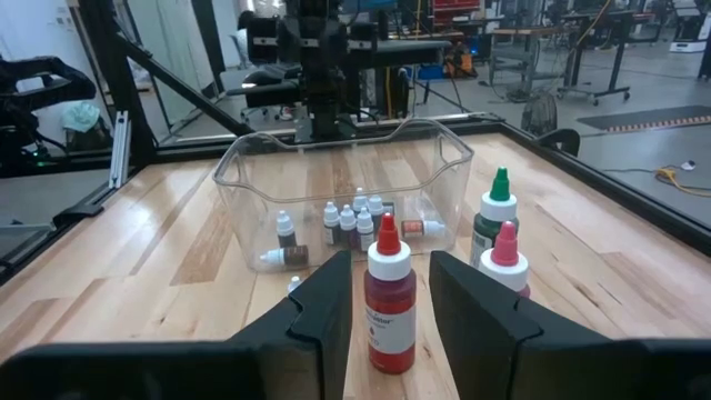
Prompt: If the photo is rotated 180 degrees, on which side of the pink bottle at 504,262 does the red bottle at 391,279 appear, left or right?
[A] left
[B] right
Response: [B]

Prompt: If the picture were reflected across its vertical centre line, is the red bottle at 391,279 then to the left or right of the pink bottle at 504,262?
[A] left
[B] right
Response: [B]

